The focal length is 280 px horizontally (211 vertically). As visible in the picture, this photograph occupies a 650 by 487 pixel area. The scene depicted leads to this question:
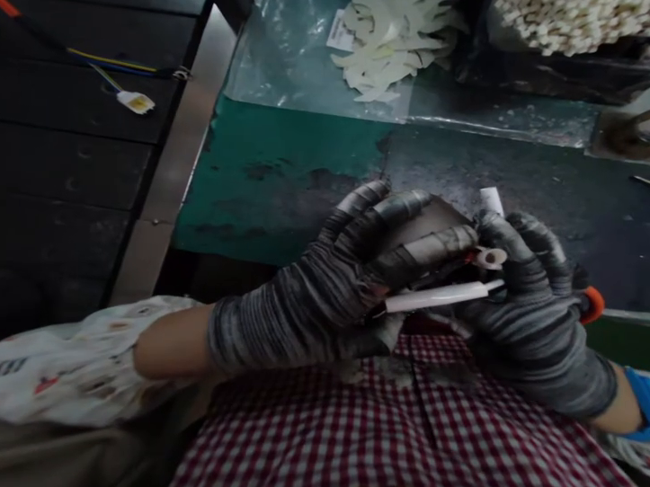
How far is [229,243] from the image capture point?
1.047ft

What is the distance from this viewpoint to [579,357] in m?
0.16

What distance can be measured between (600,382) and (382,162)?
284 millimetres

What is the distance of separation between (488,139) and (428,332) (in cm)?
28.8

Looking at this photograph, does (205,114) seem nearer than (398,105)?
No

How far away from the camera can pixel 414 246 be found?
146 millimetres

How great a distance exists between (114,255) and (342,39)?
1.333ft

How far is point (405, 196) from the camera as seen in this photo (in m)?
0.17

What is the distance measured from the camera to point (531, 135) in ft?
0.85

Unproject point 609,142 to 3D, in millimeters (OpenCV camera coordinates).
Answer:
(300, -141, 247)

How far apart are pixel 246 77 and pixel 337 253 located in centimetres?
29.1

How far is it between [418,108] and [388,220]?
0.21 metres

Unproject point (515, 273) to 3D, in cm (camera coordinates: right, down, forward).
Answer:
(11.6, 2.4, 15.9)

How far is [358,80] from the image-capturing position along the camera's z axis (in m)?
0.28

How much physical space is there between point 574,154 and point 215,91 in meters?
0.40

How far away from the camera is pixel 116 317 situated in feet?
0.75

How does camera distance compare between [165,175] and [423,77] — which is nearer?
[423,77]

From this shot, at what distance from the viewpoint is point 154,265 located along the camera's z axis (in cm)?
34.0

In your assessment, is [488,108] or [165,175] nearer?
[488,108]

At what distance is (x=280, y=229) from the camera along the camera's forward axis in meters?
0.31

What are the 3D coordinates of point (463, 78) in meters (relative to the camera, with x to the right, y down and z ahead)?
(0.147, -0.233, 0.260)
